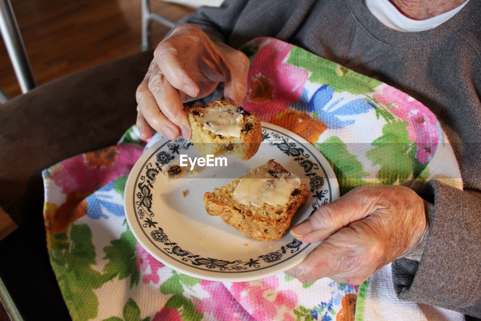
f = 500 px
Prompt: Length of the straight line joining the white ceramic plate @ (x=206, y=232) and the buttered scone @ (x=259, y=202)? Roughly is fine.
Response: ~5 cm

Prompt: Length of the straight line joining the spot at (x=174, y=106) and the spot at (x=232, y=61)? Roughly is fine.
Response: ~8 cm

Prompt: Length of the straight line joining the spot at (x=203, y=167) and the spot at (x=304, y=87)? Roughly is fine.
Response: ~12 cm

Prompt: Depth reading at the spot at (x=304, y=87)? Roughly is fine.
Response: ~46 cm

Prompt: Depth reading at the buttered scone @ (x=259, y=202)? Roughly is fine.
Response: ~39 cm

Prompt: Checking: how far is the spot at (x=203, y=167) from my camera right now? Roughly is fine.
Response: ~45 cm

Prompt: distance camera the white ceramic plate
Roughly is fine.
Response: ~41 cm

